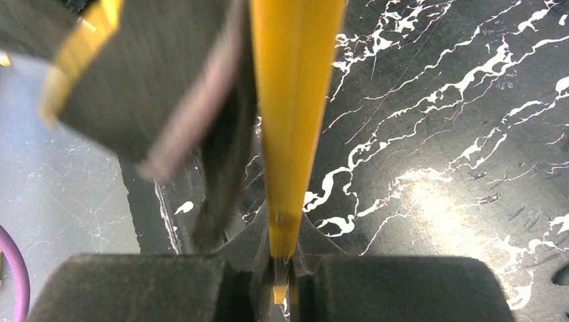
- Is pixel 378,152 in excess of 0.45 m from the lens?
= No.
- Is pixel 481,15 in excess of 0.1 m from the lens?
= Yes.
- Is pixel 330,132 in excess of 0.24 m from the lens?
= Yes.
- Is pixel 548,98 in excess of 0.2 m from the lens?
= Yes.
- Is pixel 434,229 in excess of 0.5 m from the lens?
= No.
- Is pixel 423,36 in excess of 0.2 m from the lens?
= Yes.
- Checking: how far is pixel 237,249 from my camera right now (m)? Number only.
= 0.082
